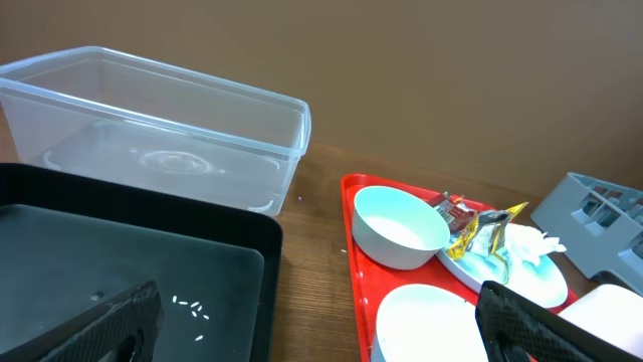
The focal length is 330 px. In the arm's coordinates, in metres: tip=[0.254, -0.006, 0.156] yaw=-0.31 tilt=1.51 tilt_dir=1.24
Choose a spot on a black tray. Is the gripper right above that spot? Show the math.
Black tray: at (98, 236)
Going straight down, the gripper lands: below the picture
Gap right in the picture ≈ -0.163 m
Gap up in the picture ≈ 0.165 m
Picture right, in the arm's axes = (cos(yaw), sin(yaw)) = (cos(-0.31), sin(-0.31)) = (0.952, -0.305)
Picture up, in the arm's axes = (-sin(yaw), cos(yaw)) = (0.305, 0.952)
Move = gap right · picture right + gap up · picture up = -0.163 · (0.952, -0.305) + 0.165 · (0.305, 0.952) = (-0.105, 0.207) m
Target = tip + move = (0.254, -0.006) + (-0.105, 0.207) = (0.149, 0.201) m
Distance to move = √((-0.105)² + 0.207²) = 0.232 m
Lined up (within 0.02 m)? 0.232 ≥ 0.02, so no
